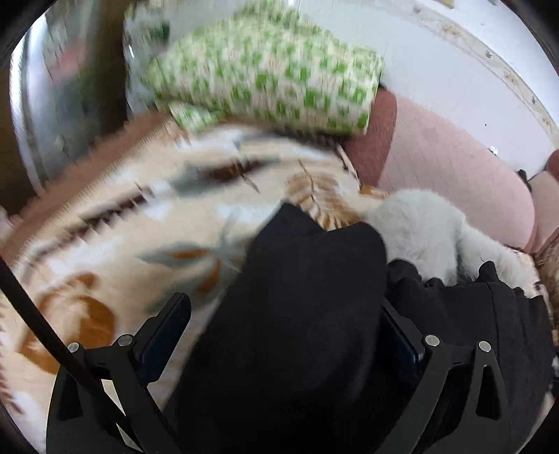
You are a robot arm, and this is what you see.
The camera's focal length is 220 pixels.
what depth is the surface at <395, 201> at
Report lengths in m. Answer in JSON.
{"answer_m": 0.214}
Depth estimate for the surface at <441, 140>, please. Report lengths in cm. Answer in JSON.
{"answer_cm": 35.6}
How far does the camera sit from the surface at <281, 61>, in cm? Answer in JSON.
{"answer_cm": 28.3}
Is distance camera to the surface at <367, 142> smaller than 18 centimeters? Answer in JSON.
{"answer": false}
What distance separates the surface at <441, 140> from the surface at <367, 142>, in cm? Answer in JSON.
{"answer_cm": 19.2}
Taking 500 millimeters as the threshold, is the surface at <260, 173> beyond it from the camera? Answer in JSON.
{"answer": false}
